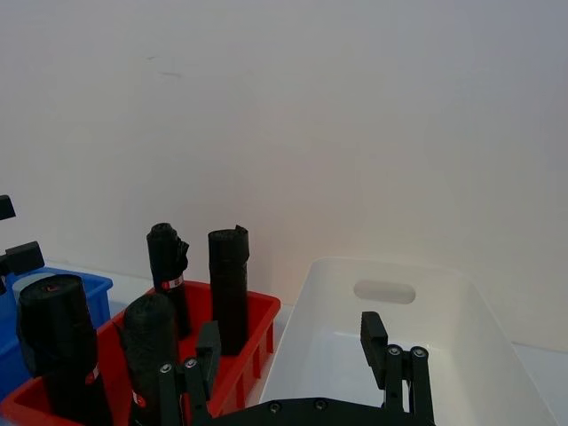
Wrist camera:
[INFO] the black roll at 227,243 span across (cm): 4.2
[INFO] sensor-to-black roll at 227,243 distance (cm): 40.1
[INFO] the blue box depth (cm): 37.0
